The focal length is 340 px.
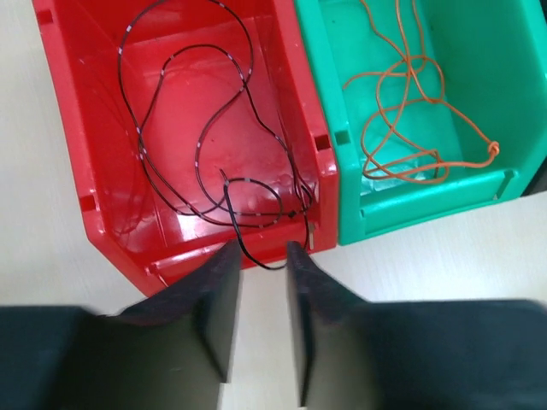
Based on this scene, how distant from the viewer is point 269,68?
0.230 m

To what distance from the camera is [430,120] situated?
9.33 inches

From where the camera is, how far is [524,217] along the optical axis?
240 mm

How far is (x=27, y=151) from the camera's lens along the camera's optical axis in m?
0.229

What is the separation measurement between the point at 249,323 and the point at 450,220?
0.526 feet

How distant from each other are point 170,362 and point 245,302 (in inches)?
6.73

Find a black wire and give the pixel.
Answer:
(248, 181)

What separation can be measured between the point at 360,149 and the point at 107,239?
0.549 feet

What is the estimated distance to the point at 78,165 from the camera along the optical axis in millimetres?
153

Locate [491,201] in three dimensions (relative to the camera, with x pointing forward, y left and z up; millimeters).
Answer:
(206, -134, 5)

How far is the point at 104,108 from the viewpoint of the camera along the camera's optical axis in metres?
0.181

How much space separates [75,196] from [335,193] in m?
0.179

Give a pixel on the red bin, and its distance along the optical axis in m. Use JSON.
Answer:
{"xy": [68, 128], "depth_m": 0.153}

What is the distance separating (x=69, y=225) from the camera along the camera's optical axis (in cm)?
22.9

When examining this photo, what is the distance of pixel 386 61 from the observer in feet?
0.778

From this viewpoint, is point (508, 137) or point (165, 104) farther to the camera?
point (165, 104)

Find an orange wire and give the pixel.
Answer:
(402, 111)

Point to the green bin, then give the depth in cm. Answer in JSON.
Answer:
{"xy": [513, 85], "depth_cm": 18.6}

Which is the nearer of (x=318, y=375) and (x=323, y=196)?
(x=318, y=375)

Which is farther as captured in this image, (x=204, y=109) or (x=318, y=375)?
(x=204, y=109)

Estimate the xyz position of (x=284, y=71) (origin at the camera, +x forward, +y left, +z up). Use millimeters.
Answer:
(173, -4, 72)
